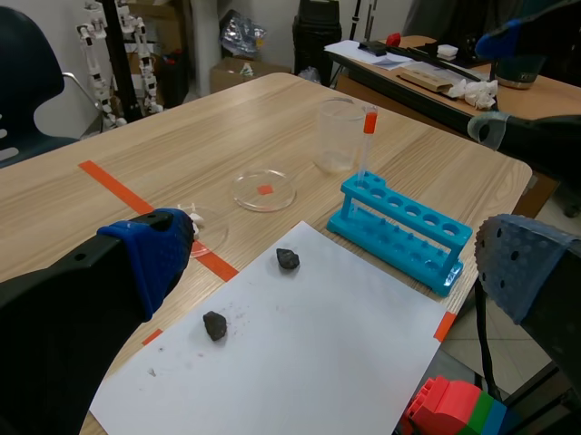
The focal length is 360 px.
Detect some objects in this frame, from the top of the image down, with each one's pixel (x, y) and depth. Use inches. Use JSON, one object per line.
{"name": "cardboard box", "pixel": [162, 23], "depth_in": 84.6}
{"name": "white robot figure", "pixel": [94, 30], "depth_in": 60.2}
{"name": "white paper sheet", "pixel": [349, 49], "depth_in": 44.0}
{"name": "cardboard box", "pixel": [225, 74], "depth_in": 87.0}
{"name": "dark blue chair", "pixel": [31, 75], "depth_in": 36.1}
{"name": "crumpled white tissue", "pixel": [481, 94], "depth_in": 32.7}
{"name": "test tube", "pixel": [371, 111], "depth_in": 14.6}
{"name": "clear plastic beaker", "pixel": [341, 120], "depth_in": 19.7}
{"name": "clear petri dish", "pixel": [264, 190], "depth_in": 20.1}
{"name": "clear petri dish", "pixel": [214, 230], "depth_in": 17.4}
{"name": "dark rock", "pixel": [287, 259], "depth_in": 15.6}
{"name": "blue test tube rack", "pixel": [428, 264], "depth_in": 16.1}
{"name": "dark rock", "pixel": [215, 323], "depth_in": 12.9}
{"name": "white paper sheet", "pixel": [310, 337], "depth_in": 13.5}
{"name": "colorful toy block", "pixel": [442, 406], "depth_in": 11.8}

